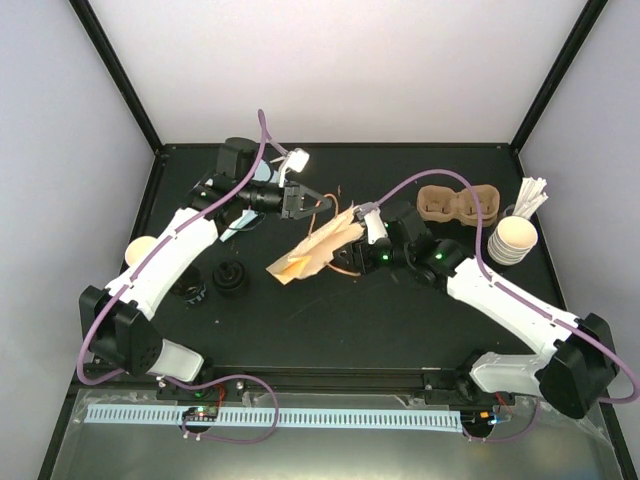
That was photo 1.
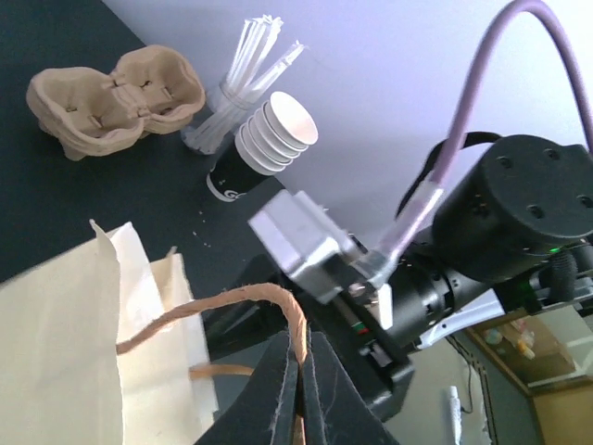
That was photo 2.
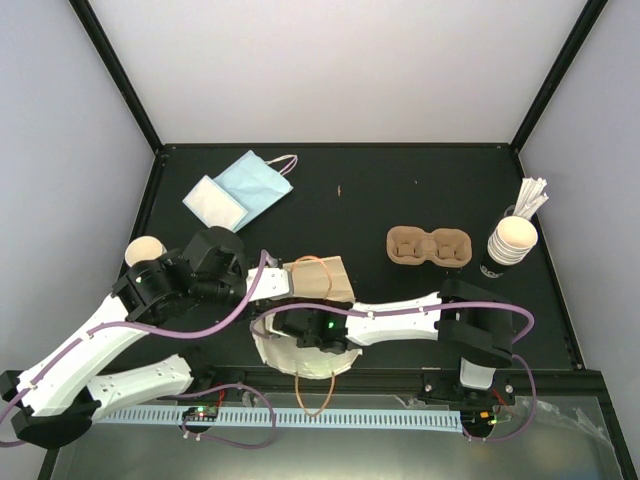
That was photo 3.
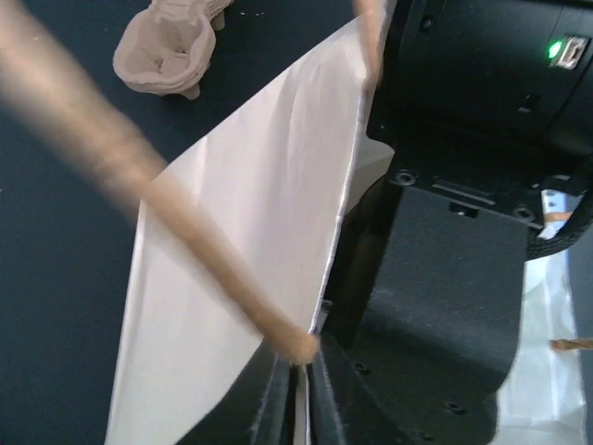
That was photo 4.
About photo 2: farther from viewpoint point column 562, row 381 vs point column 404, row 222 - point column 562, row 381
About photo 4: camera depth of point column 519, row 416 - 289 millimeters
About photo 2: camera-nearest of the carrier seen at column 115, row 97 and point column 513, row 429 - the carrier seen at column 115, row 97
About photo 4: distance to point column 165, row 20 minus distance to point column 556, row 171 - 299 millimeters
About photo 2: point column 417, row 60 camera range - 607 millimeters
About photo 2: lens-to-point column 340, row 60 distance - 637 millimeters
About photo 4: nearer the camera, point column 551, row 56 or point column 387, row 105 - point column 551, row 56
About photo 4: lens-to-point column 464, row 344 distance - 84 millimeters
